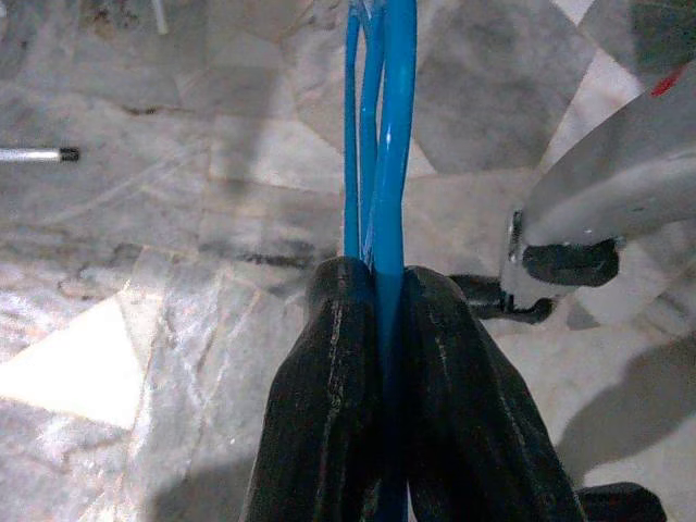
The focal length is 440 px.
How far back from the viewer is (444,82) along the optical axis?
0.910 meters

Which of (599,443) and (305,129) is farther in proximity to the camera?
(305,129)

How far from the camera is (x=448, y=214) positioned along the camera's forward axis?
81.0 cm

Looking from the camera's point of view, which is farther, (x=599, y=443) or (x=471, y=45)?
(x=471, y=45)

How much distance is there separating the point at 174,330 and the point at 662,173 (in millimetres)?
717

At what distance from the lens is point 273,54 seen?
3.130 feet

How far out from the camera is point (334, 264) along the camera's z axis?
87 millimetres

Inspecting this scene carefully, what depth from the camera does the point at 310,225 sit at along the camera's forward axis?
810 millimetres

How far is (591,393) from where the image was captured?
0.687 meters

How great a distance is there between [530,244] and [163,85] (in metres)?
0.850

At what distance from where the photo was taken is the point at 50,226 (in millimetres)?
843

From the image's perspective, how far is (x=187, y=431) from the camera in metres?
0.704

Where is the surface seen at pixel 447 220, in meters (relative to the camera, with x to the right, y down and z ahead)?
(0.174, -0.073, 0.806)

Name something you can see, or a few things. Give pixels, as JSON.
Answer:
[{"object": "blue wires", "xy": [381, 162]}]

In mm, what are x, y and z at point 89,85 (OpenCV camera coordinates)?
(-569, -379, 954)

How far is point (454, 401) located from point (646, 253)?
0.853 m

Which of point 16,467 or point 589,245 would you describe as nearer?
point 589,245

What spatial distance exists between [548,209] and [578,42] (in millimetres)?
749
